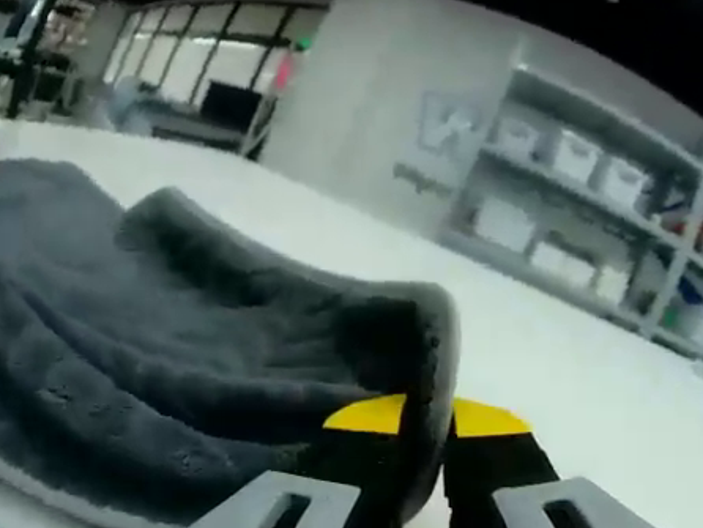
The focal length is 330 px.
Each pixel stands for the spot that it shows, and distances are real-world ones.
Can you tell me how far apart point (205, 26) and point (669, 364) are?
18.333ft

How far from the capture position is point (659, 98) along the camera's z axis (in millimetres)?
1627

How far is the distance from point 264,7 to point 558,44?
11.594 feet

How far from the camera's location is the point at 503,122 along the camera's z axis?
5.841 feet

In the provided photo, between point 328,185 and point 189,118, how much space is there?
1.267m

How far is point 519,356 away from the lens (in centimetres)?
32.5

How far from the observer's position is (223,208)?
44.9cm

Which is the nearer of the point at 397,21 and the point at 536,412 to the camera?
the point at 536,412

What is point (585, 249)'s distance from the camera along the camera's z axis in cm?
208.3

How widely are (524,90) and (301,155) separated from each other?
1808 mm

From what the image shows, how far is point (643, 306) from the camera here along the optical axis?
1.908 meters

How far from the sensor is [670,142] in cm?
122.9

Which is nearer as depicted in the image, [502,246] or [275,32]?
[502,246]

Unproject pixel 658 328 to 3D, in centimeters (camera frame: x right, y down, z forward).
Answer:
(191.7, 46.7, 145.3)

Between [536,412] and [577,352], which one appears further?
[577,352]

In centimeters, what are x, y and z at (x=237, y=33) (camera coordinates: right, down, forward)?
(-166.5, -290.5, 346.0)

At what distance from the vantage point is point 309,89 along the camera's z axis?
2.541m

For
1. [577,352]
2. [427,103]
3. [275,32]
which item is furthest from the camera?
[275,32]

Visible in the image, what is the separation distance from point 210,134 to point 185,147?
1.770 metres

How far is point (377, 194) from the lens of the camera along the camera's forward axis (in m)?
2.618

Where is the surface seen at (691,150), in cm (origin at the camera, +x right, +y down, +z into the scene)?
(276.8, -93.5, 157.9)

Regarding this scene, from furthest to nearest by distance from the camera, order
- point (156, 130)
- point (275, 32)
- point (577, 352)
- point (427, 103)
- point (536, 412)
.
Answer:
point (275, 32) > point (427, 103) > point (156, 130) > point (577, 352) > point (536, 412)

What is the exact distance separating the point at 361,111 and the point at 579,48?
1930 millimetres
